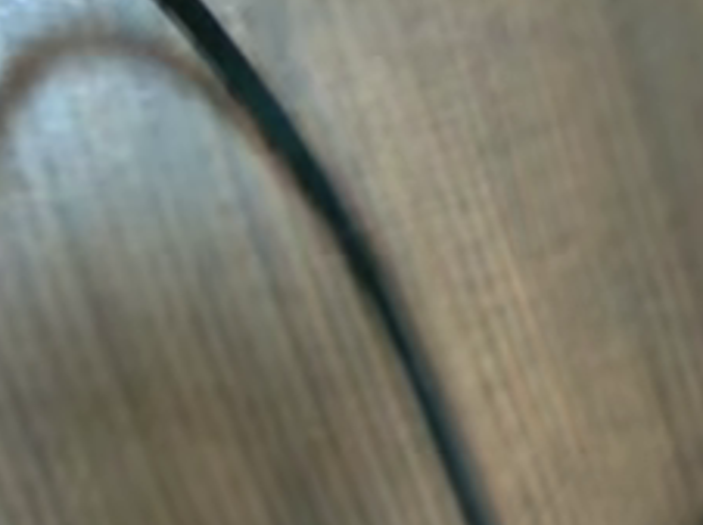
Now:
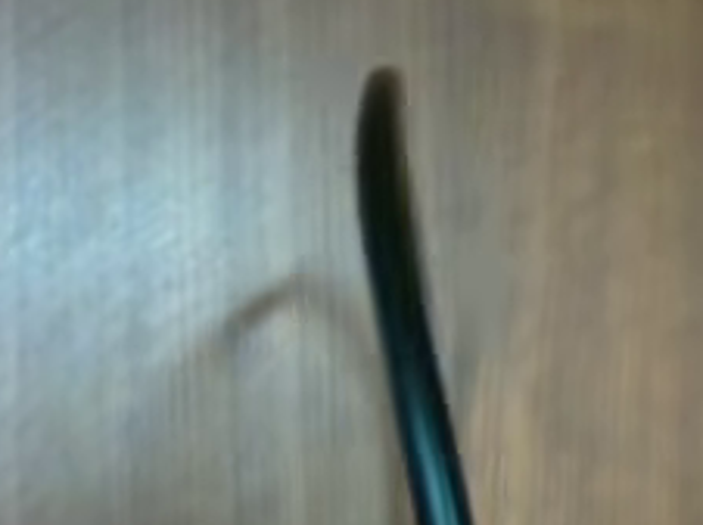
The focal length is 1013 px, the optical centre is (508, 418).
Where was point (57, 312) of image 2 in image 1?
out of view
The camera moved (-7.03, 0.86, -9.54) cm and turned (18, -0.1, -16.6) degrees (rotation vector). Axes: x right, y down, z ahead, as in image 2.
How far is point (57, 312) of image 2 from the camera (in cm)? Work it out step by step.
In image 1: out of view, so can't triangulate
Estimated depth ≈ 16.7 cm
